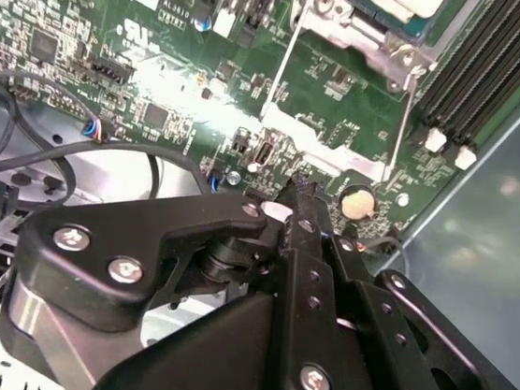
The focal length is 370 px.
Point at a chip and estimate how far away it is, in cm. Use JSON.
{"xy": [45, 46], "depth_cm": 17.5}
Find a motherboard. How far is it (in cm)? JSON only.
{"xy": [269, 91], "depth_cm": 18.5}
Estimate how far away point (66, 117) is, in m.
0.21
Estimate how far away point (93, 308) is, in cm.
6.5
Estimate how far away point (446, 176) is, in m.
0.21
